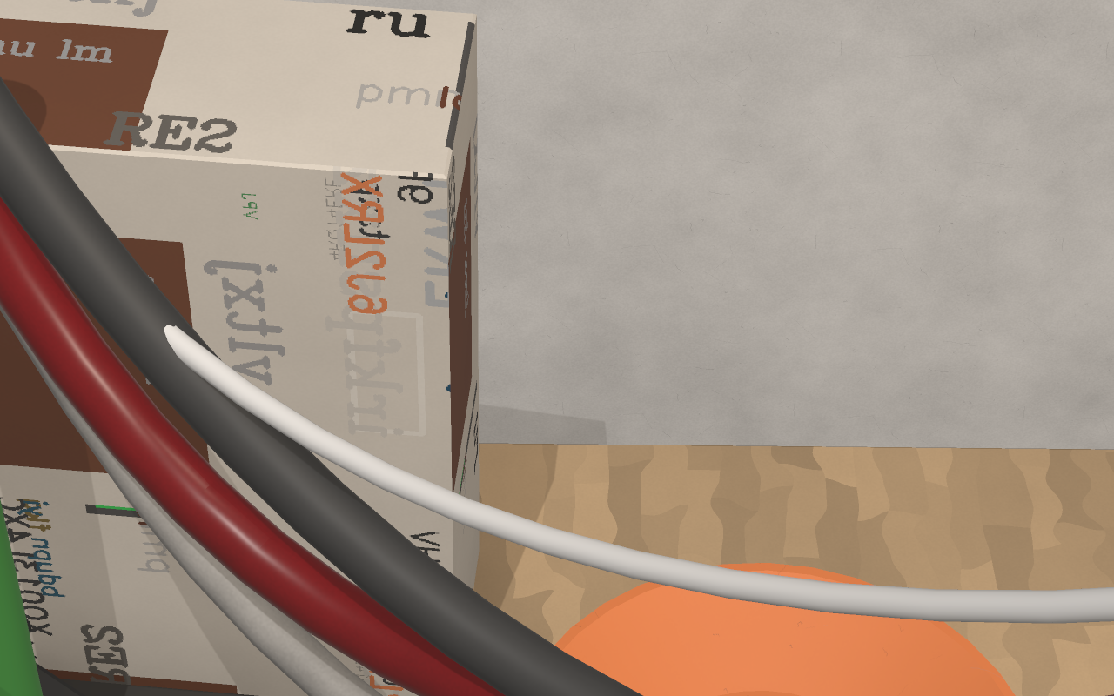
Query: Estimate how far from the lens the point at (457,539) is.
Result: Somewhere near 68.9 cm.
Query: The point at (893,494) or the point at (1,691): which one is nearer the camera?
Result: The point at (1,691), by the look of it.
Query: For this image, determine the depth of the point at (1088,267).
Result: Its depth is about 90.7 cm.
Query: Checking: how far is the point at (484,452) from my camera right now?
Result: Close to 80.6 cm.
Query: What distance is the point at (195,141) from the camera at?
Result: That's 58.7 cm.
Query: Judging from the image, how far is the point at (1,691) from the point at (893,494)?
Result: Approximately 30.6 cm.
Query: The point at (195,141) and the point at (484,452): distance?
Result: 24.3 cm
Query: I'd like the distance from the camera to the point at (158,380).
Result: Roughly 47.8 cm from the viewpoint.
